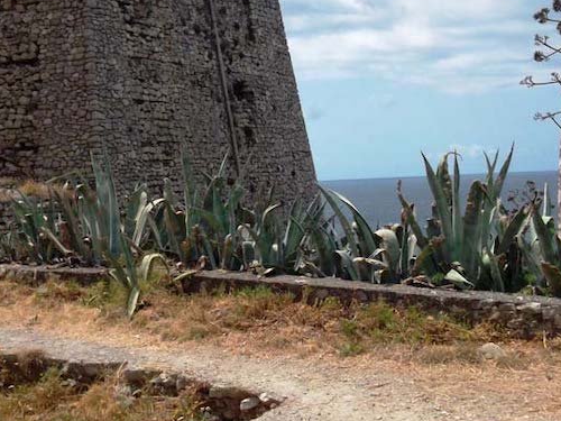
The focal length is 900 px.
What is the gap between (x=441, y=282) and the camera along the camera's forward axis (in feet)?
18.8

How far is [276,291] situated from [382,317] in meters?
0.91

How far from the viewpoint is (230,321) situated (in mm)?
5762

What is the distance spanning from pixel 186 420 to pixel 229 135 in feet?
42.8

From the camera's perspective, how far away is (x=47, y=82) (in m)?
14.4

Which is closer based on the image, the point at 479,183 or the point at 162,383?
the point at 162,383

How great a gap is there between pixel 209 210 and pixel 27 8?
8.62 metres

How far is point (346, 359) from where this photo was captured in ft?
16.5

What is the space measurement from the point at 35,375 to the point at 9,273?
2.32m

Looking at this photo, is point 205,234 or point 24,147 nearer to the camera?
point 205,234

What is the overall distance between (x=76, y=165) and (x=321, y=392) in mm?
10386

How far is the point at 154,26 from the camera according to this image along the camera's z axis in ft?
51.4

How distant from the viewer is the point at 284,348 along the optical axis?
533 centimetres

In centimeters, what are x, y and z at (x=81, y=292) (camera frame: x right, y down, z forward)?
(-151, 62, 683)

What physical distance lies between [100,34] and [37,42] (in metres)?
1.06

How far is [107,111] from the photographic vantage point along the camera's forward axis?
14.3 meters

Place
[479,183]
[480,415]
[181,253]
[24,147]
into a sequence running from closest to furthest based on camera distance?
[480,415] → [479,183] → [181,253] → [24,147]

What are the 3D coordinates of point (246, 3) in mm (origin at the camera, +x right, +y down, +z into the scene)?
(-710, -4278, 18484)

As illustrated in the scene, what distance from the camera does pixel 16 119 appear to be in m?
14.6

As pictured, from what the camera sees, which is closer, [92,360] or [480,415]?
[480,415]

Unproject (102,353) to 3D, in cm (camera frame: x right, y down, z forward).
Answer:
(-106, 84, 537)

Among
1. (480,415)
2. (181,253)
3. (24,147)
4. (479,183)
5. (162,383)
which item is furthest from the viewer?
(24,147)

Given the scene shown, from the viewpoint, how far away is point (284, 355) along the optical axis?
5.24m
